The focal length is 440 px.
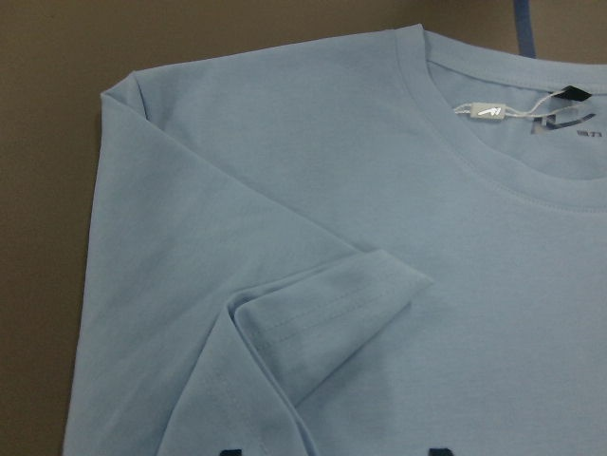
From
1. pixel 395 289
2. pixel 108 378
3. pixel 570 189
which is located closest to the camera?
pixel 108 378

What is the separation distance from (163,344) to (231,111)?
12.3 cm

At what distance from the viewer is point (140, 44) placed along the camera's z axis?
24.8cm

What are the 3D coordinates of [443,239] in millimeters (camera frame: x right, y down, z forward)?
(68, 5, 215)

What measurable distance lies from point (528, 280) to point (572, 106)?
0.368 ft

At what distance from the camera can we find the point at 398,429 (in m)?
0.18

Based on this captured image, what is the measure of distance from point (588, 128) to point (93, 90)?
272mm

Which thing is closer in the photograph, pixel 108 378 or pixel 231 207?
pixel 108 378

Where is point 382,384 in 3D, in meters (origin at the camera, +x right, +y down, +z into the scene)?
(0.034, 0.066, 0.188)

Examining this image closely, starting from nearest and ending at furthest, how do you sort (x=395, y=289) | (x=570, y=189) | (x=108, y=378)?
(x=108, y=378)
(x=395, y=289)
(x=570, y=189)

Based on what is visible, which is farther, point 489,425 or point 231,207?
point 231,207

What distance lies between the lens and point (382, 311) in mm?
199

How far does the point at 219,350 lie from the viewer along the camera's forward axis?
7.46 inches

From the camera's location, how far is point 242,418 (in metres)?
0.18

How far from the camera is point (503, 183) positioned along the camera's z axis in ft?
0.75

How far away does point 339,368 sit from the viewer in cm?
19.0

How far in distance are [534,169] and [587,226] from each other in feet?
0.13

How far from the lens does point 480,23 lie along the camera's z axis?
269 mm

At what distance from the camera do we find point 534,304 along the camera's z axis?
0.676ft

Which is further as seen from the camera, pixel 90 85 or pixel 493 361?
pixel 90 85

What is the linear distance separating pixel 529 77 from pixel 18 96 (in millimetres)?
282

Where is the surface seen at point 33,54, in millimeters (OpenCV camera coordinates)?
(-148, -96, 241)

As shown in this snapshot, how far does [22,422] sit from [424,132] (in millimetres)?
228
